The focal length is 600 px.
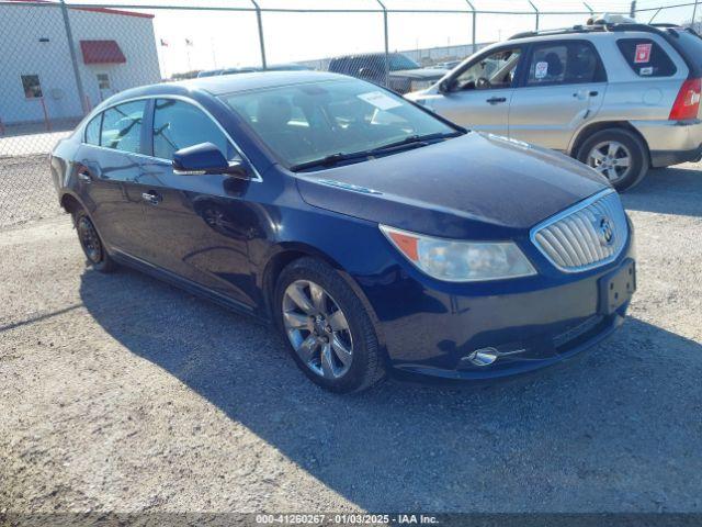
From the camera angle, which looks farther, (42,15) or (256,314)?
(42,15)

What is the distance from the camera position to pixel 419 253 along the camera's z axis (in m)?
2.66

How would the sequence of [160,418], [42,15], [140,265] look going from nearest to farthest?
[160,418] → [140,265] → [42,15]

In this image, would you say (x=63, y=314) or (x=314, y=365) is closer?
(x=314, y=365)

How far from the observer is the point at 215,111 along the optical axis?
3658 millimetres

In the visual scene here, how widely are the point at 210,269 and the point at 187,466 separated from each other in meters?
1.36

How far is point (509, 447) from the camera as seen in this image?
2.74m

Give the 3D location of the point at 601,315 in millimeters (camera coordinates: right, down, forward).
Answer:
(1205, 250, 2885)

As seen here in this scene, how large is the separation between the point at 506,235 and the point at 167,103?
2.60 metres

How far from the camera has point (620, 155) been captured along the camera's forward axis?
698 cm

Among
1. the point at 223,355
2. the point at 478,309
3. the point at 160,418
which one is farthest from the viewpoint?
the point at 223,355

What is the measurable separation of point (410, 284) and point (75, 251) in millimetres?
4822

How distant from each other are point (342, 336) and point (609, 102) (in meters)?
5.24

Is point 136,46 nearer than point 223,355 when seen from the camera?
No

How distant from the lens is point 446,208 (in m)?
2.77

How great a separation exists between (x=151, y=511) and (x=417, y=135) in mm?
2702

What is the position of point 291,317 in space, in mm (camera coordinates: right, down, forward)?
(-330, 299, 3309)

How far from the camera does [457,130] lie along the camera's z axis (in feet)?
14.0

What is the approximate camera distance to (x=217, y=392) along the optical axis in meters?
3.37

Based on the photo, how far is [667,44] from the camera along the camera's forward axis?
650 centimetres

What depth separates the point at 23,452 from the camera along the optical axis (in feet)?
9.78

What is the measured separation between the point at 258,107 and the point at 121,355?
6.00ft

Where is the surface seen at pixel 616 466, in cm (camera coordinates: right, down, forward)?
(114, 87, 257)
